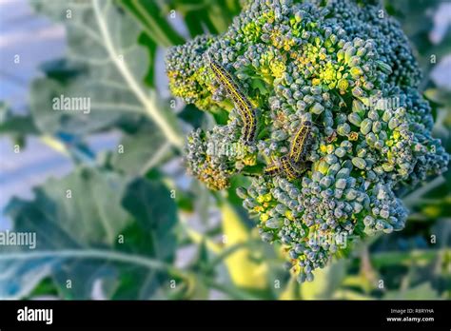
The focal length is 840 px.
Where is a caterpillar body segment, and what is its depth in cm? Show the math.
Position in the image: (237, 101)
Edge pixels: (210, 58), (254, 139)
Size in pixels = sqrt((254 - 210)**2 + (139 - 58)**2) = 92 px
Physical size ~ 3.5 cm
Depth = focal length * physical size / size in pixels = 840 * 3.5 / 92 = 32.0 cm
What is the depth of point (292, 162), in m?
0.313
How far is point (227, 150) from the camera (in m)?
0.326
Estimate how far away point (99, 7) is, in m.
0.476
